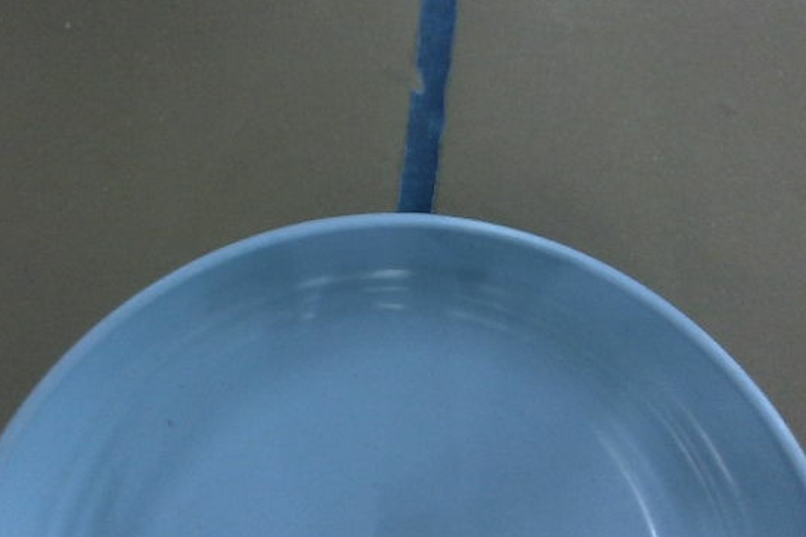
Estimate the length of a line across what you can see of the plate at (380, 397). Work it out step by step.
Real size ~ 16.6 cm
Opposite edges: (19, 408), (774, 408)
Apparent size = 774 - 19 = 755 px
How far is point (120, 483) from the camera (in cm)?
16.2
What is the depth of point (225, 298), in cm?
15.7
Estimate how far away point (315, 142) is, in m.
0.178
